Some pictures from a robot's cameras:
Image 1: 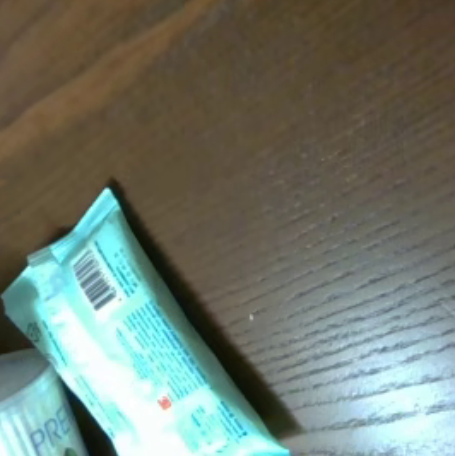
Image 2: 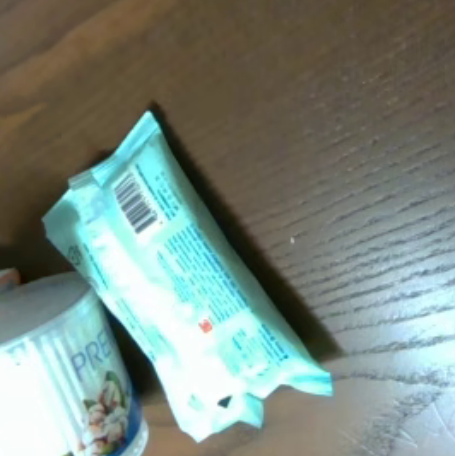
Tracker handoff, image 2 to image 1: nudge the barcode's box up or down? Down.
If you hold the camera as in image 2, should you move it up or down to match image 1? Up.
